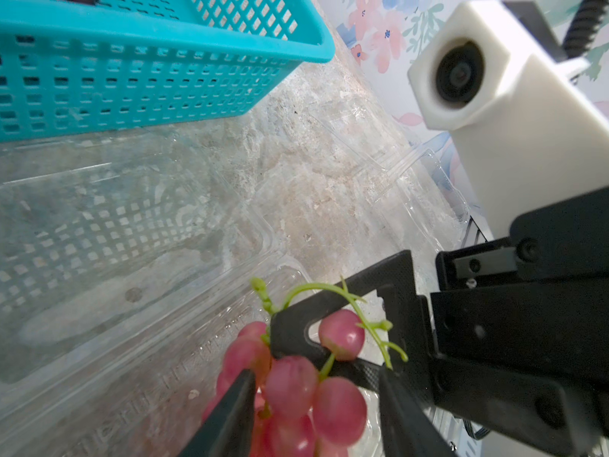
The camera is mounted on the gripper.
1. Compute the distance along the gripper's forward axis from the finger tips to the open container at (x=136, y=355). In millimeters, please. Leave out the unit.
42
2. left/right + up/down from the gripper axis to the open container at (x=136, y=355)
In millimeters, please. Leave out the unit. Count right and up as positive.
(-107, -40)
